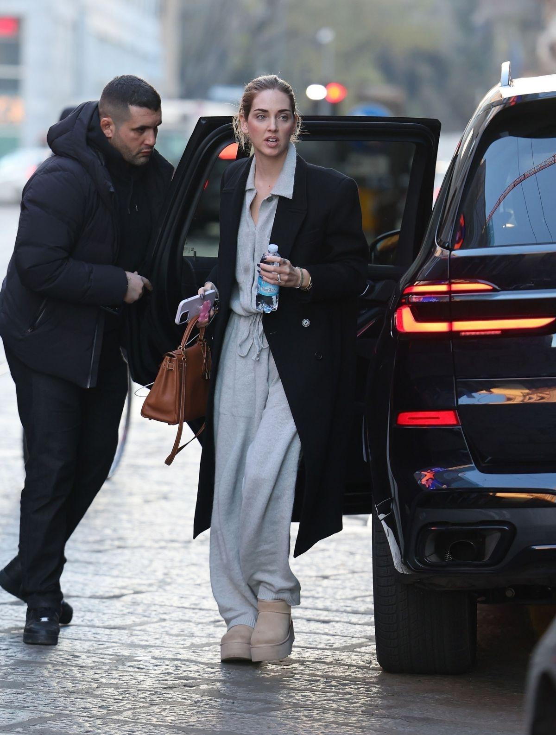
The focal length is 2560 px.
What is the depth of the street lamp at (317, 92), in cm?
2889.5
